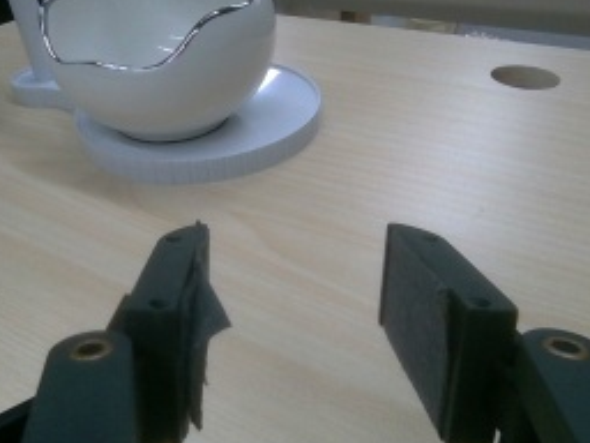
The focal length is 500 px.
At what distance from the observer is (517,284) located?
0.23 meters

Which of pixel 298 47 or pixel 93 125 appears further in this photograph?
pixel 298 47

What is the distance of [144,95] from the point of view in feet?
0.83

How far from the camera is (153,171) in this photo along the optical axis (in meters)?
0.28

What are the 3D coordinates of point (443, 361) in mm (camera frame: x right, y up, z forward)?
(22, -21, 78)

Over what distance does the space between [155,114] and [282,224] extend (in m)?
0.09

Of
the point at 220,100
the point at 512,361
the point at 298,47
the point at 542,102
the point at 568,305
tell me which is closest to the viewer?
the point at 512,361

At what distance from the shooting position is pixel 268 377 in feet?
0.61

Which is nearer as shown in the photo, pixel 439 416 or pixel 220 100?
pixel 439 416

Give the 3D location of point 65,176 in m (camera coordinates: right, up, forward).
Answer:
(-0.140, 0.028, 0.295)

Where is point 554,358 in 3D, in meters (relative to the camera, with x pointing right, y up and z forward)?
(0.033, -0.018, 0.067)

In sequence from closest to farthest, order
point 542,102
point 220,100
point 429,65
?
point 220,100, point 542,102, point 429,65

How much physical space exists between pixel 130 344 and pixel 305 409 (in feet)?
0.40

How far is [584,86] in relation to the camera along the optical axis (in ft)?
1.30

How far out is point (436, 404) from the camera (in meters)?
0.08

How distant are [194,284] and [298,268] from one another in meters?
0.15

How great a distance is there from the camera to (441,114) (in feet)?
1.18

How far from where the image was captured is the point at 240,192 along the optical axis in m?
0.28

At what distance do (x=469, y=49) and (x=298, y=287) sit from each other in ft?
1.10

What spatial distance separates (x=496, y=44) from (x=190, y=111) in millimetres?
329

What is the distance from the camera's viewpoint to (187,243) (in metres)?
0.09

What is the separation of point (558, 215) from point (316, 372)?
159mm

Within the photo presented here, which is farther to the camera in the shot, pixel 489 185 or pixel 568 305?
pixel 489 185
